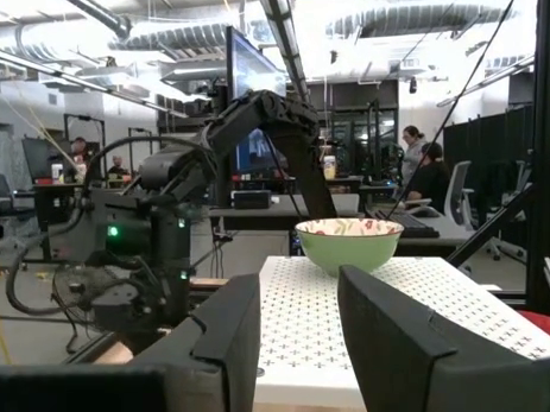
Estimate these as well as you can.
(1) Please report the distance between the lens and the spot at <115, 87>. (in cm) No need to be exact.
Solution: ~557 cm
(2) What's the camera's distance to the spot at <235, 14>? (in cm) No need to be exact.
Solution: ~437 cm
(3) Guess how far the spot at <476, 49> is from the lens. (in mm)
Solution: ~5237 mm
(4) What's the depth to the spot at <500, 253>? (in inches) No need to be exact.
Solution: ~186 in
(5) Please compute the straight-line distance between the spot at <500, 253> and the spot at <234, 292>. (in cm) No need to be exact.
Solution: ~541 cm
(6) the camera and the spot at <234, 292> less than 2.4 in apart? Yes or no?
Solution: no
